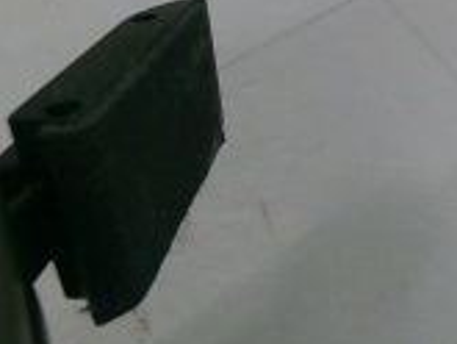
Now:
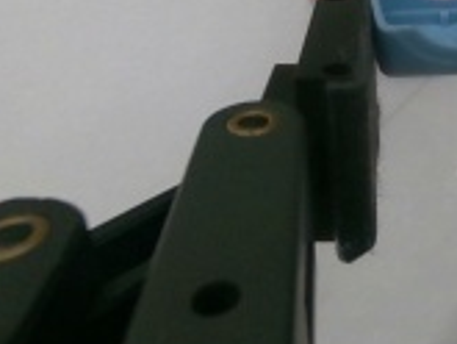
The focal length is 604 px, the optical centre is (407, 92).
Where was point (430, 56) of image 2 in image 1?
moved
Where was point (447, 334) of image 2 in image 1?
out of view
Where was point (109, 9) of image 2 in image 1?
out of view
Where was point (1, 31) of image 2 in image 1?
out of view
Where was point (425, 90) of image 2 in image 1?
out of view
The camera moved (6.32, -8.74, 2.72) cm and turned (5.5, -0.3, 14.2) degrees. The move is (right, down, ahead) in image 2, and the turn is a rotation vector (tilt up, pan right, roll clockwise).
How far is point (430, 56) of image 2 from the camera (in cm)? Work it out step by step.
Match in image 1: it moved, so can't triangulate
Depth: about 8.4 cm
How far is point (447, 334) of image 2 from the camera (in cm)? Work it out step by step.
Match in image 1: out of view, so can't triangulate
Depth: about 15.3 cm
